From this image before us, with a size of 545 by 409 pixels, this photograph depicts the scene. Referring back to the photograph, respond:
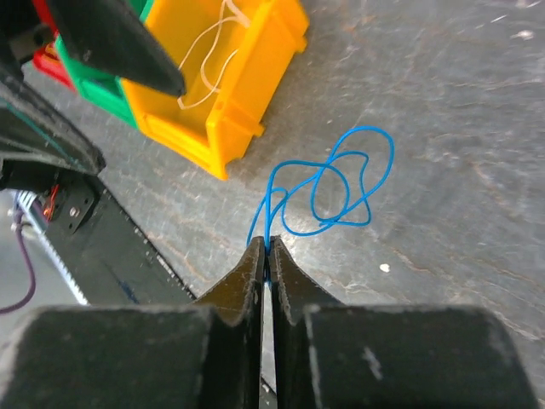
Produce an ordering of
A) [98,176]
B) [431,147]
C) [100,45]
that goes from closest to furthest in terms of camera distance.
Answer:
[100,45], [431,147], [98,176]

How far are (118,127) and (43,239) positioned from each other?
19.2cm

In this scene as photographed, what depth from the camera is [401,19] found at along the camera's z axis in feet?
0.928

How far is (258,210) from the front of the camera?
0.320 metres

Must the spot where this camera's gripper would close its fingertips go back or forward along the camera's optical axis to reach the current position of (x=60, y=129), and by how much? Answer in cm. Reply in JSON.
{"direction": "back", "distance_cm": 3.0}

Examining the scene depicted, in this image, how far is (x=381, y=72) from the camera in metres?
0.286

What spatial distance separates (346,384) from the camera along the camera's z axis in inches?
1.16

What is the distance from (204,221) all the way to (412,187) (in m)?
0.202

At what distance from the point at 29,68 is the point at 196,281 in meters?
0.453

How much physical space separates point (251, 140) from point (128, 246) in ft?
0.633

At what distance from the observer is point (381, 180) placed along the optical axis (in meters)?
0.277

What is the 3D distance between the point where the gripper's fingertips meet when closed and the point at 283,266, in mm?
42

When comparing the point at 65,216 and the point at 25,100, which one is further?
the point at 65,216

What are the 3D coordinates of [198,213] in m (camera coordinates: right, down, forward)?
(-0.076, 0.009, 0.351)

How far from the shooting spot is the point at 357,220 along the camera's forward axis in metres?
0.282

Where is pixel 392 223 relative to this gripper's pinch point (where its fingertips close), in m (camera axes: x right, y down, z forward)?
(0.101, -0.003, 0.120)

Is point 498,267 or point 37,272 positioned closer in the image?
point 498,267

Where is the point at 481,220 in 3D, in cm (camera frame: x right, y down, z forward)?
(15.6, 1.1, 24.4)

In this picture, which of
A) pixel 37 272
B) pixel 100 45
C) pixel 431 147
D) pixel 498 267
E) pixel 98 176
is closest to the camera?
pixel 100 45

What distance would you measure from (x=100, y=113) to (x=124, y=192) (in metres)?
0.119

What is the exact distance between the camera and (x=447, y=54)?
0.265m

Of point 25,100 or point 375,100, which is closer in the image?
point 25,100

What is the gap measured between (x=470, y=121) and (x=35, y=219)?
54.1 centimetres

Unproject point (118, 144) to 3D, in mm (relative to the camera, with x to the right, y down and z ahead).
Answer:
(-190, -75, 412)

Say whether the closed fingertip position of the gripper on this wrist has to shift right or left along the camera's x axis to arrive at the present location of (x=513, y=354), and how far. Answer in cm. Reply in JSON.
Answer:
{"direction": "right", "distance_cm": 2.6}

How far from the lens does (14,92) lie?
11.2 centimetres

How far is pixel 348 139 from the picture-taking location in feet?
0.958
